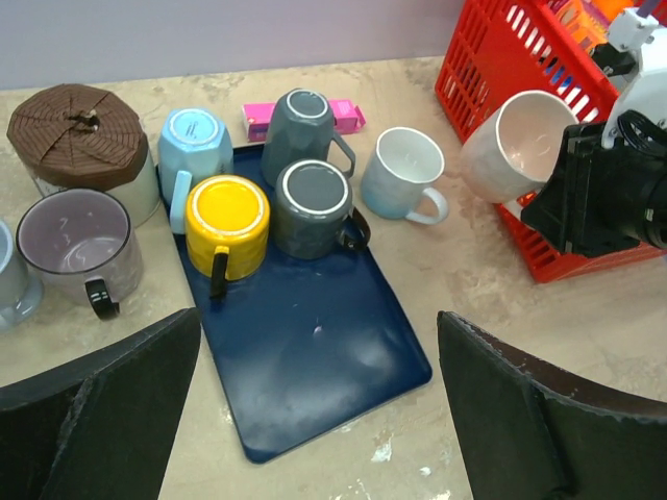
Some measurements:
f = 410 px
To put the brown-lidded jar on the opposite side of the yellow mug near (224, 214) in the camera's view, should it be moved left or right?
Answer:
right
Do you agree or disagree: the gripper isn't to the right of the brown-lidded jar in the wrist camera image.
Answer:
disagree
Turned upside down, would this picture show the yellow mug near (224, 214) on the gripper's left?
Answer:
no
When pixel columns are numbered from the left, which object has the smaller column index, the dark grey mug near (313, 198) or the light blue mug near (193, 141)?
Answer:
the light blue mug
